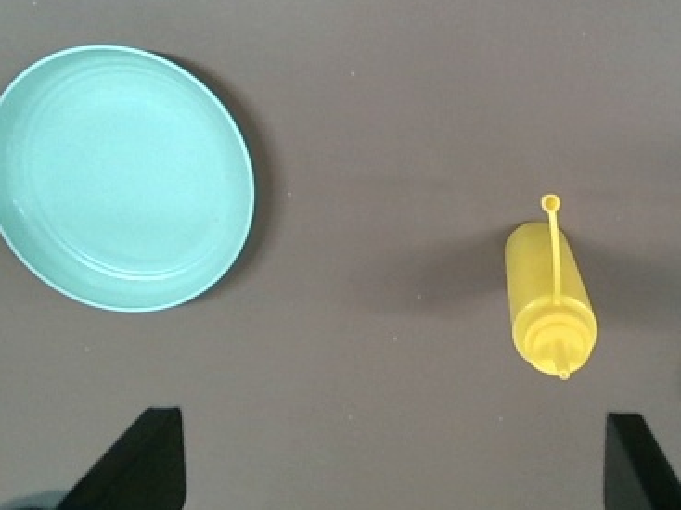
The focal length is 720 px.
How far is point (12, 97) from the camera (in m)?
0.502
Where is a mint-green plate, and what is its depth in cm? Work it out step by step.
Position in the image: (115, 164)
Edge pixels: (117, 47), (117, 310)
Span in pixels = 310 - 47 = 263 px
Actual span ~ 19.7 cm
Depth = focal length * actual span / span in pixels = 720 * 19.7 / 263 = 53.9 cm
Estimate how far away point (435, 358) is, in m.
0.563
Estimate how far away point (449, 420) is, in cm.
57.6
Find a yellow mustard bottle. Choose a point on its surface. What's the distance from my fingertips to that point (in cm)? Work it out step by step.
Where the fingertips would meet: pixel (400, 429), depth ~ 16.4 cm
Yellow mustard bottle: pixel (552, 318), depth ~ 39.1 cm
Forward = object depth - fingertip depth = 39.1 - 16.4 = 22.7 cm
Right of the fingertips ~ 6.7 cm
Down from the fingertips ~ 2.2 cm
Total distance = sqrt(forward**2 + right**2 + down**2) = sqrt(22.7**2 + 6.7**2 + 2.2**2) = 23.8 cm
